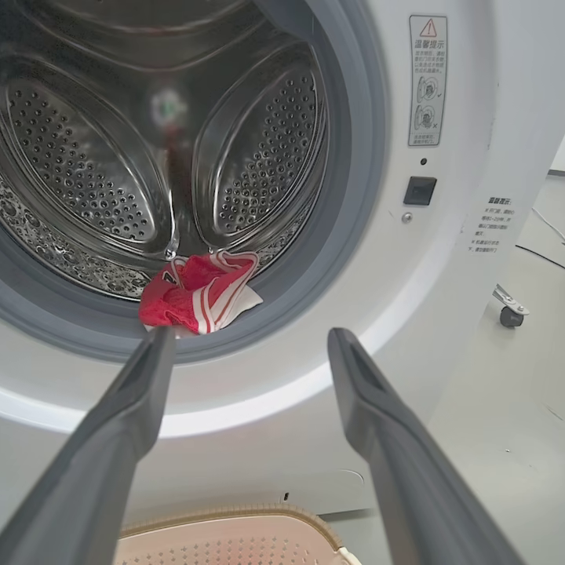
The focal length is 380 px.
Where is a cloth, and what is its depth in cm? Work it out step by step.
Position in the image: (196, 295)
Edge pixels: (140, 299), (251, 289)
Apparent size = sqrt((251 - 140)^2 + (299 - 289)^2) = 111 px
Physical size: about 10.4 cm
Distance = focal length * physical size / apparent size = 380 * 10.4 / 111 = 35.6 cm
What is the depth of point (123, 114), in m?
0.535
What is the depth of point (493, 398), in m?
0.788
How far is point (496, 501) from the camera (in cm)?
58.4
